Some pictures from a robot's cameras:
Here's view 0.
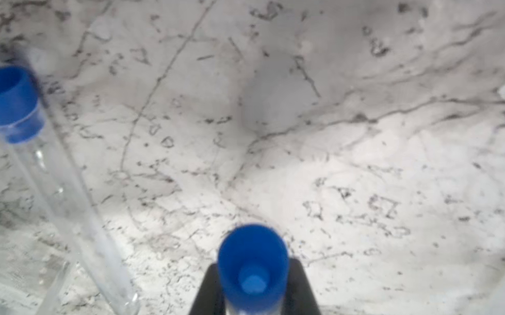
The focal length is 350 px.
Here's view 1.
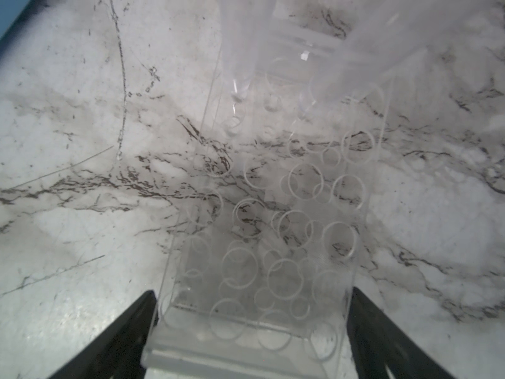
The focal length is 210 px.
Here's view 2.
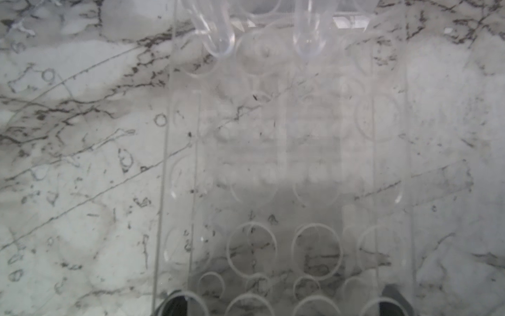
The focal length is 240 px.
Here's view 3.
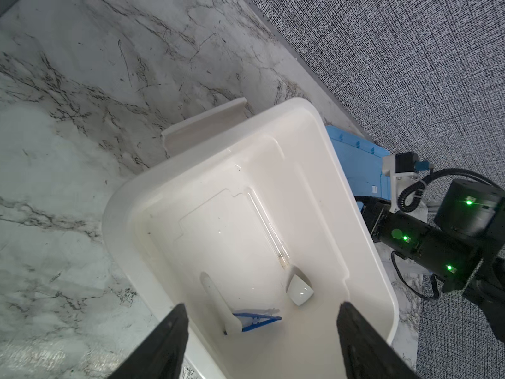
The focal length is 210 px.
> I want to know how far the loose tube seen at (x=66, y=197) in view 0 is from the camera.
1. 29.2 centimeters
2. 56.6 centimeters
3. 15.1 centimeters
3.
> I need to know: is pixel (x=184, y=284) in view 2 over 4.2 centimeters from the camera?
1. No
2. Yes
2.
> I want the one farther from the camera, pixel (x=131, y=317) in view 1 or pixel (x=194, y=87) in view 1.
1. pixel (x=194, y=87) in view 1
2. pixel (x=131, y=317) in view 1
1.
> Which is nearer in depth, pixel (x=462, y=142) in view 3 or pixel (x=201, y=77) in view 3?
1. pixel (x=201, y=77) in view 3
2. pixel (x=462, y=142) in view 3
1.
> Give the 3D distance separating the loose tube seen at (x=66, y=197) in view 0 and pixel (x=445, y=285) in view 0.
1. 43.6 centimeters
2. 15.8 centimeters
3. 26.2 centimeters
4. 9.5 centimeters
2.
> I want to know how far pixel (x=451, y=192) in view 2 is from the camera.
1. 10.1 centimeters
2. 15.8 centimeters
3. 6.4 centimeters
1.
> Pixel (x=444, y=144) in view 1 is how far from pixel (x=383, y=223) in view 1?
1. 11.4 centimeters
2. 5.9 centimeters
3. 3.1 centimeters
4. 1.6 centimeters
2.
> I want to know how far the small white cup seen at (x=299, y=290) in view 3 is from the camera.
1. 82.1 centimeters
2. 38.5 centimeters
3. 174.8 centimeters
2.
